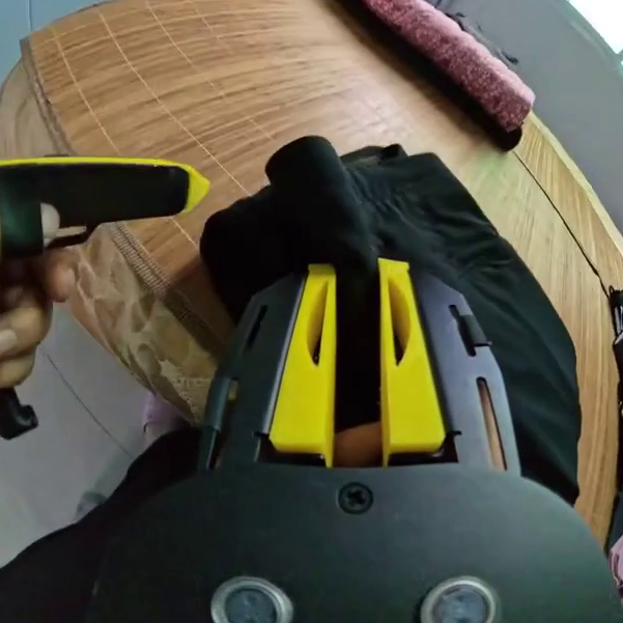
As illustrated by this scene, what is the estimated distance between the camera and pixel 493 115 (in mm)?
538

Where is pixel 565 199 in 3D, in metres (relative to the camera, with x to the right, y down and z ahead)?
(0.899, -0.386, 0.719)

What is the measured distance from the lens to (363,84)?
0.438 metres

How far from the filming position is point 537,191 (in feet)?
1.999

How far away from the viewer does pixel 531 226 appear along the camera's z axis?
1.700 ft

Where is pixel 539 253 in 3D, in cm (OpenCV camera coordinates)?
(49.7, -11.9, 49.7)

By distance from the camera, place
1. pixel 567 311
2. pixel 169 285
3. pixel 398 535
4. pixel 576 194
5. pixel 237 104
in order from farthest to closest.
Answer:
pixel 576 194 → pixel 567 311 → pixel 237 104 → pixel 169 285 → pixel 398 535

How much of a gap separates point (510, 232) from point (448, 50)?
1.678ft

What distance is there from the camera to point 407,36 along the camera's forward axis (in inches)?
19.98

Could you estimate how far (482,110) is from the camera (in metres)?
0.553

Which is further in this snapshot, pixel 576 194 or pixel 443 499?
pixel 576 194

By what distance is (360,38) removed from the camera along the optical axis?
19.85 inches

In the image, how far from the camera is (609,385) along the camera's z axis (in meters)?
0.491

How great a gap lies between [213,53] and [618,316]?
1.264 metres

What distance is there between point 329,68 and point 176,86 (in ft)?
0.952

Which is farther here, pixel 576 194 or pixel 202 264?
pixel 576 194

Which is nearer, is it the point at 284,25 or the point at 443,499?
the point at 443,499

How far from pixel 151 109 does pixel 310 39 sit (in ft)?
1.284

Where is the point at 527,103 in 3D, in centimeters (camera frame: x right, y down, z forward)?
(52.9, -52.2, 47.0)

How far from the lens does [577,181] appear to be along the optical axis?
954 millimetres

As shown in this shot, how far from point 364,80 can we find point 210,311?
0.522m

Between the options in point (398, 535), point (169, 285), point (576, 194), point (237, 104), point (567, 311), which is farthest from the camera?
point (576, 194)

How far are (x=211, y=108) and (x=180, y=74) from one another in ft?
0.287
